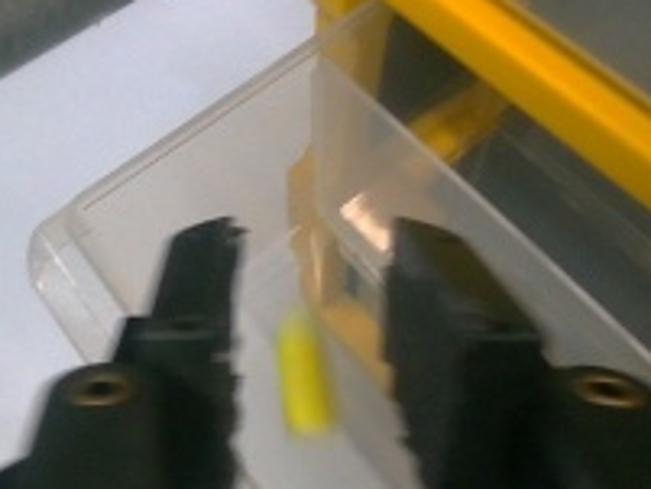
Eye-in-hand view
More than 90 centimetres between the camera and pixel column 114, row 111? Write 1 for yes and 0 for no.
0
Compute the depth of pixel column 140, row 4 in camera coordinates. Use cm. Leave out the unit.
43.1
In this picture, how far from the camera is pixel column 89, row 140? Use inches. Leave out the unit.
15.1
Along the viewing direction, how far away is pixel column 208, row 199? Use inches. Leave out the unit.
6.8
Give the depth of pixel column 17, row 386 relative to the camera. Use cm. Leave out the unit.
31.7
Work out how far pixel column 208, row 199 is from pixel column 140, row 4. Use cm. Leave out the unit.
30.6
